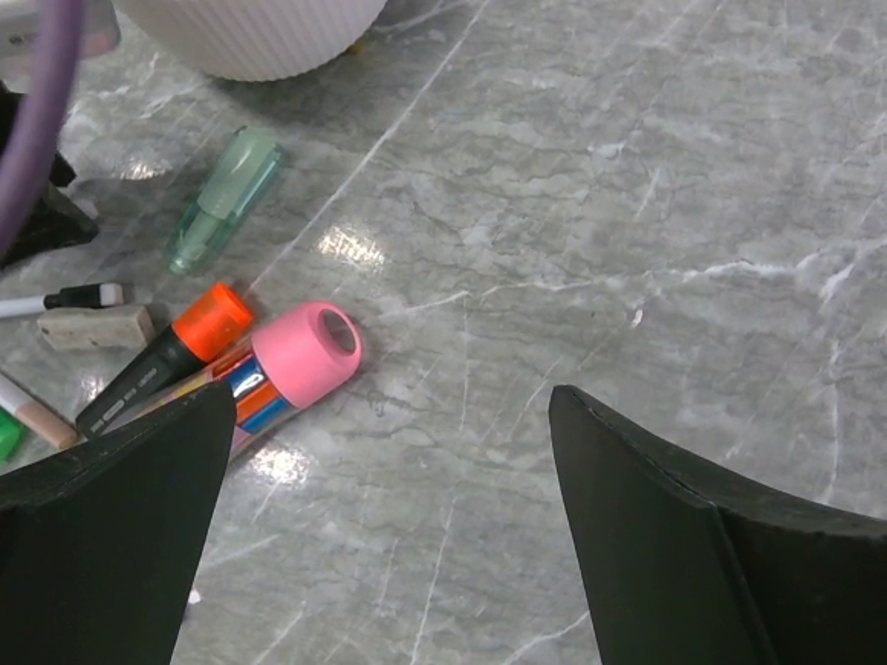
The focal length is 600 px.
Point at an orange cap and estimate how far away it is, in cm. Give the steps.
Pixel: (211, 324)
Opposite edges: (186, 346), (239, 299)
Size in pixels = sqrt((239 - 186)^2 + (346 - 299)^2) = 71 px
Real size: about 3.5 cm
Distance from the camera = focal length * real size / size in pixels = 600 * 3.5 / 71 = 29.6 cm
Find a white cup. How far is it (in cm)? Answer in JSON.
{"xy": [242, 19], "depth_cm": 23.4}
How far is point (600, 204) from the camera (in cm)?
29.5
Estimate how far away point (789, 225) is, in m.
0.284
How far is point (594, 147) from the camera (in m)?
0.297
